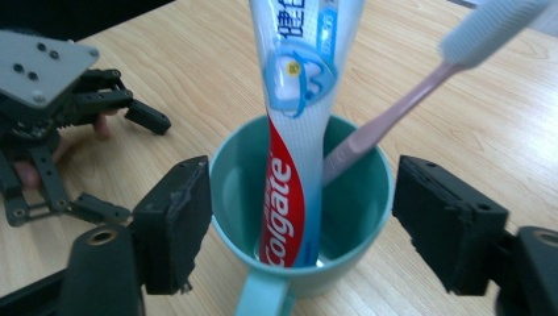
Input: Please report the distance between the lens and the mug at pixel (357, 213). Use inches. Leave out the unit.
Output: 6.8
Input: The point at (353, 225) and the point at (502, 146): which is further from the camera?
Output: point at (502, 146)
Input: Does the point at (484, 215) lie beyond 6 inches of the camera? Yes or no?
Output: no
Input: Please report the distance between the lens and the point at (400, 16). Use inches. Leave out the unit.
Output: 15.2
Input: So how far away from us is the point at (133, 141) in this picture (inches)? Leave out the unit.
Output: 11.4
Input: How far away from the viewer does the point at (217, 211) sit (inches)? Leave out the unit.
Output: 5.4
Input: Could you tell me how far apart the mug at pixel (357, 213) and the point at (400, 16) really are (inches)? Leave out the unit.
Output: 13.1
